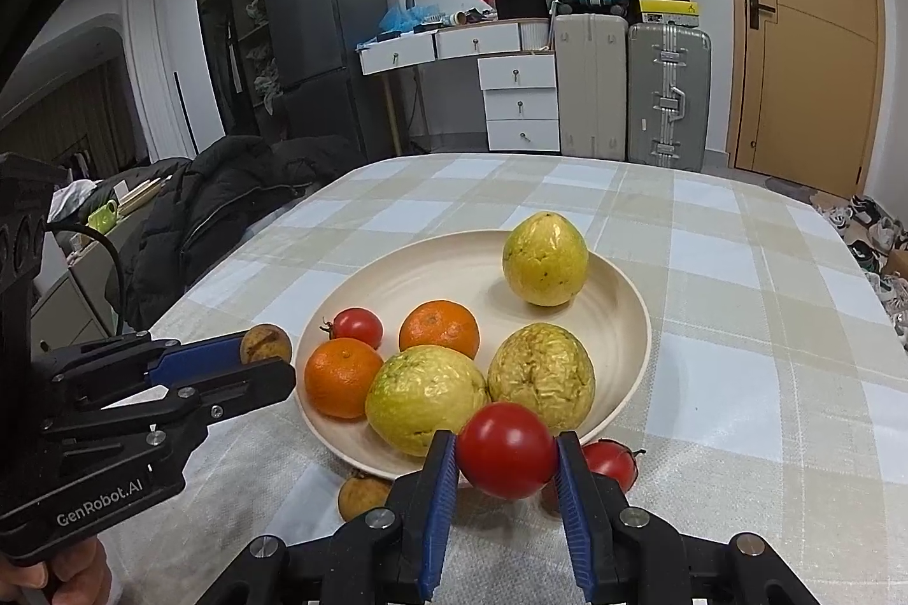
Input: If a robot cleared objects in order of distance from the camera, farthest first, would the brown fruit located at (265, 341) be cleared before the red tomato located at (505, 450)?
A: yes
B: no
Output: A
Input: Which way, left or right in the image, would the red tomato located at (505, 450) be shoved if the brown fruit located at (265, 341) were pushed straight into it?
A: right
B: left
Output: A
